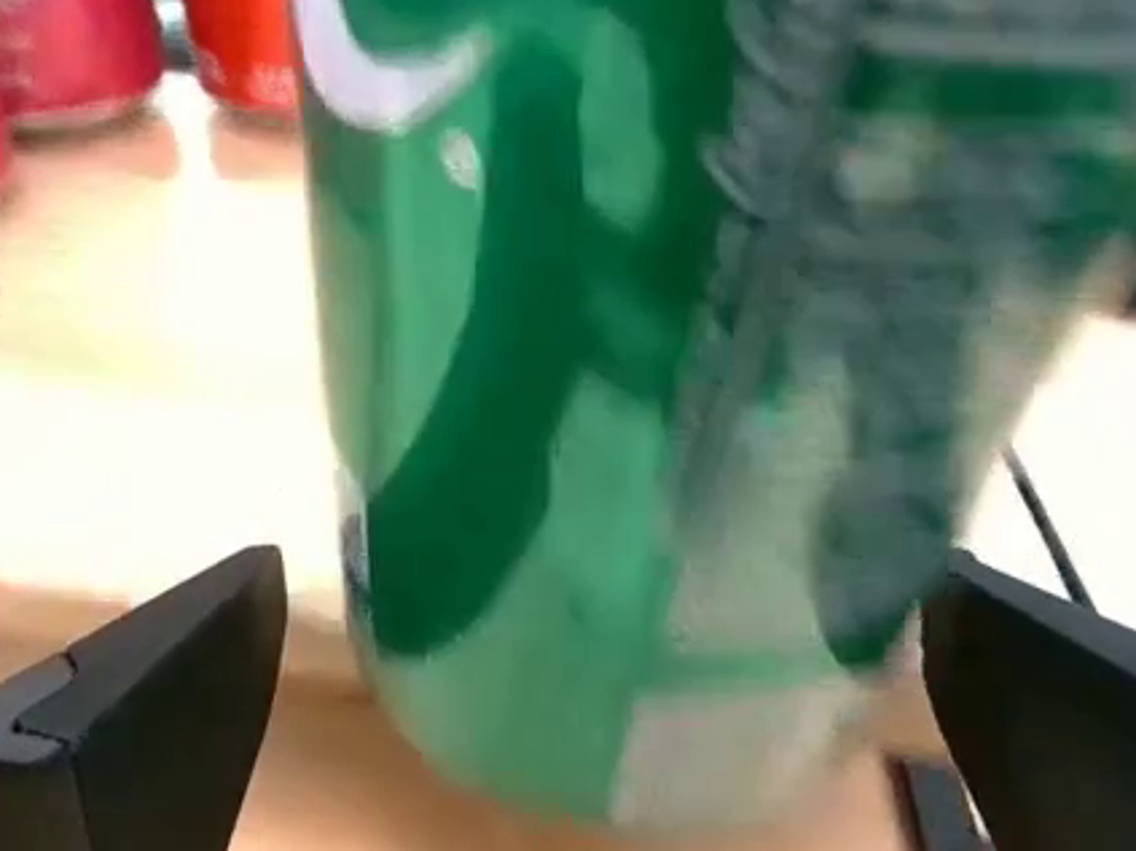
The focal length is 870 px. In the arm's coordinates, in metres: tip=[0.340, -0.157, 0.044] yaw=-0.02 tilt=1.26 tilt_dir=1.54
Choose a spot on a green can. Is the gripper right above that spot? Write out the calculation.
Green can: at (573, 358)
Going straight down, the gripper lands at: (573, 812)
Gap right in the image ≈ -0.009 m
Gap up in the image ≈ -0.019 m (measured in the arm's xy plane; from this camera angle, the point appears above the landing spot)
Image right, in the arm's axes = (cos(yaw), sin(yaw)) = (cos(-0.02), sin(-0.02)) = (1.000, -0.020)
Image up, in the arm's axes = (-sin(yaw), cos(yaw)) = (0.020, 1.000)
Move = gap right · image right + gap up · image up = -0.009 · (1.000, -0.020) + (-0.019) · (0.020, 1.000) = (-0.009, -0.019) m
New position = tip + move = (0.340, -0.157) + (-0.009, -0.019) = (0.331, -0.176) m
Distance to move = √((-0.009)² + (-0.019)²) = 0.021 m
Lined up (within 0.02 m)? 0.021 ≥ 0.02, so no
